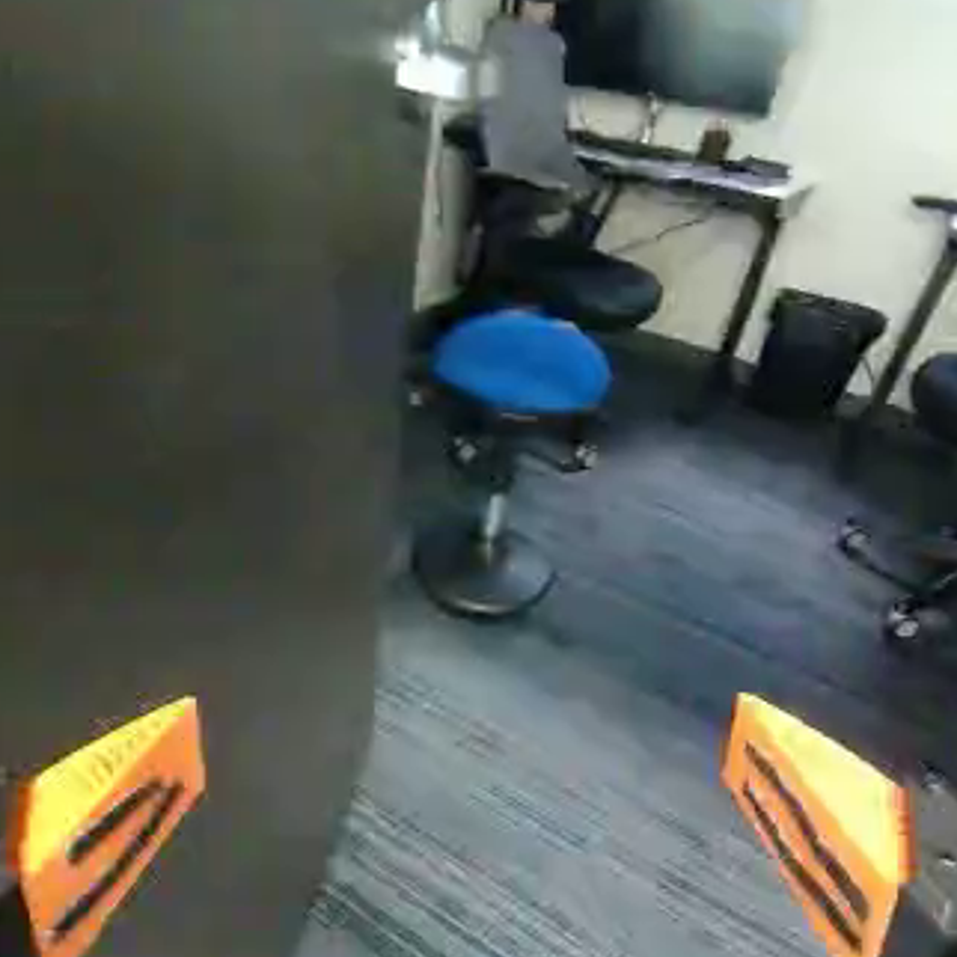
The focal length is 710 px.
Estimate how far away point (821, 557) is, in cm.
191.4
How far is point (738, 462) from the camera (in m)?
2.31
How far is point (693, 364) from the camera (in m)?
2.96
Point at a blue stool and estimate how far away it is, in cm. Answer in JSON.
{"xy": [518, 370], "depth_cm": 126.3}
